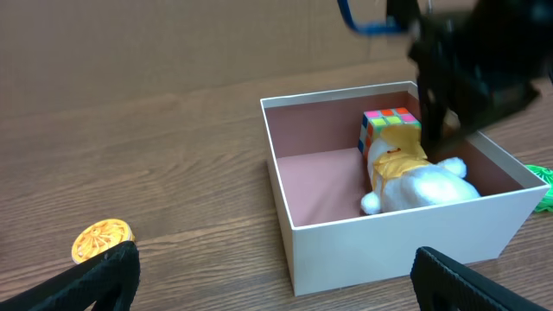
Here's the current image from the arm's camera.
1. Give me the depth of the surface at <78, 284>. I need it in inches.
3in
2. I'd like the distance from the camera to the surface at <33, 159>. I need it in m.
0.41m
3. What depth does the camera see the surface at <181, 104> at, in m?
0.53m
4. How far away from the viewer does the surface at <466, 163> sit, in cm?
27cm
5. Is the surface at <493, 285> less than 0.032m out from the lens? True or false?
false
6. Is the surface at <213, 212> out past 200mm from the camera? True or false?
true
